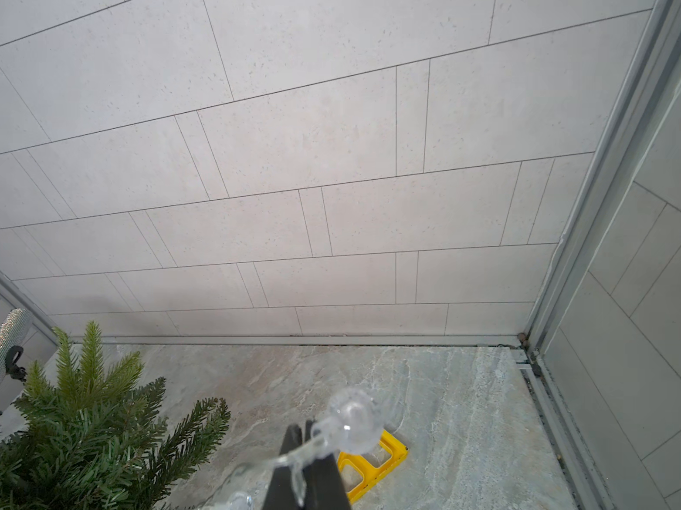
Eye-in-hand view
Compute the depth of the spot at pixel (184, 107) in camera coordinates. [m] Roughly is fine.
0.40 m.
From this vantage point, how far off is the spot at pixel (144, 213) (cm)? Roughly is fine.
50 cm.
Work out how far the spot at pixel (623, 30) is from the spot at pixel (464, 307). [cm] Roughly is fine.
40 cm.
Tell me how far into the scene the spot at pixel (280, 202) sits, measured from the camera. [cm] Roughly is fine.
48 cm.
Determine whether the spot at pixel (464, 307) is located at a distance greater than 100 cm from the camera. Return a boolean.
False
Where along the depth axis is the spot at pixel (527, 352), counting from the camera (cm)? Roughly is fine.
58 cm.
